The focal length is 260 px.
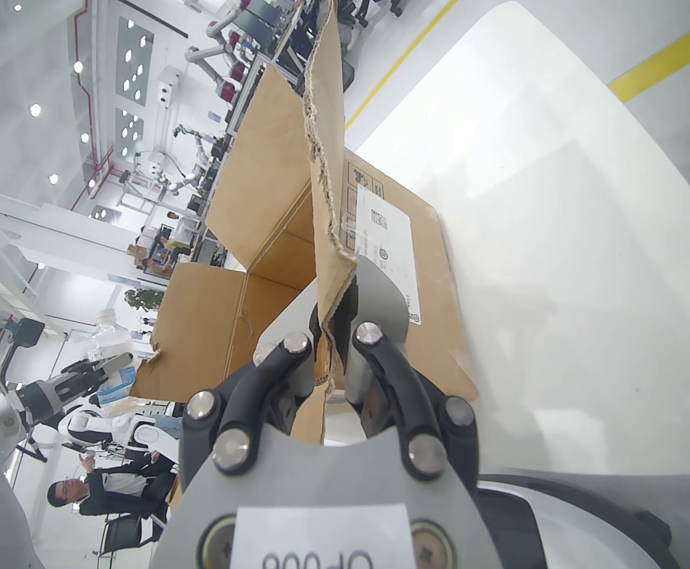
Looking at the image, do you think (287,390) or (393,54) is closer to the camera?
(287,390)

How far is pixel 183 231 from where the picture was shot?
4147 mm

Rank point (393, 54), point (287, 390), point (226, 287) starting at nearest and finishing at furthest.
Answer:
point (287, 390) < point (226, 287) < point (393, 54)

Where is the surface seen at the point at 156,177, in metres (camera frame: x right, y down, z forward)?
(-3.648, -2.052, 5.293)

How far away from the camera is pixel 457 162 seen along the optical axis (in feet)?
1.07

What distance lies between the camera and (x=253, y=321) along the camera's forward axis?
0.45m

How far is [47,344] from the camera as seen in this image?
14.144 ft

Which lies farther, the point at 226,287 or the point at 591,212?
the point at 226,287

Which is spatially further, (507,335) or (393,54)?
(393,54)

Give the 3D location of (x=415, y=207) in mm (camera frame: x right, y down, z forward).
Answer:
(92, -78, 288)

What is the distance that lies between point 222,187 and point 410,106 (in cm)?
36.2

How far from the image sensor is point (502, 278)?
0.24 metres

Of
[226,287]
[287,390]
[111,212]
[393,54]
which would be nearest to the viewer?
[287,390]

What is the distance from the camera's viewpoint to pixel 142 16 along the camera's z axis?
3442 mm

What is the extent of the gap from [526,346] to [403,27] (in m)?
2.35

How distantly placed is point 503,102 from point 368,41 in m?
2.56

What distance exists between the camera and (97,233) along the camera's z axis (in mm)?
4175

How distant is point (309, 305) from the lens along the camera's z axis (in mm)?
103

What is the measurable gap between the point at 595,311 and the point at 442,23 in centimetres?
189.9

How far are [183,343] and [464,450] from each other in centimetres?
41.7

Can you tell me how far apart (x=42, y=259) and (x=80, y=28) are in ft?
10.91

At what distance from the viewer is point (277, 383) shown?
74 mm

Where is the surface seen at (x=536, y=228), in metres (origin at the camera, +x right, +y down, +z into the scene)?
(0.186, -0.044, 0.226)
